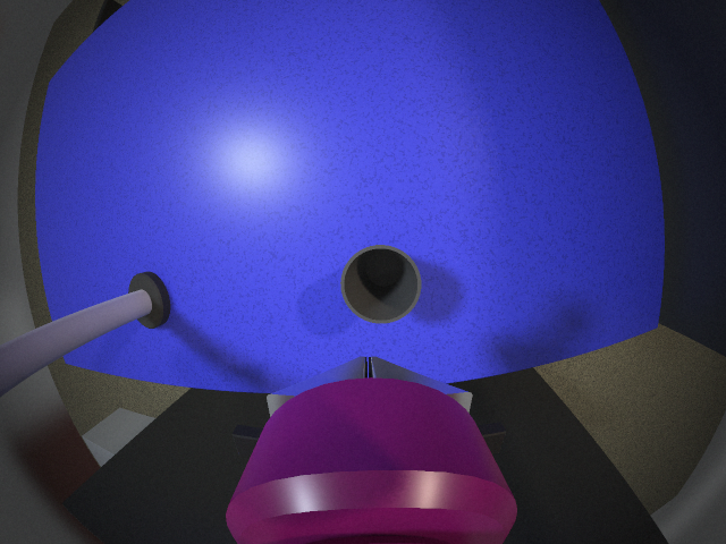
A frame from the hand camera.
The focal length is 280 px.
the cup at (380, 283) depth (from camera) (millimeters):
318
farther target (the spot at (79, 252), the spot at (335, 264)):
spot at (79, 252)
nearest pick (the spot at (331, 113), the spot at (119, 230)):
spot at (331, 113)
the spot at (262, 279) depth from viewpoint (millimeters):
337
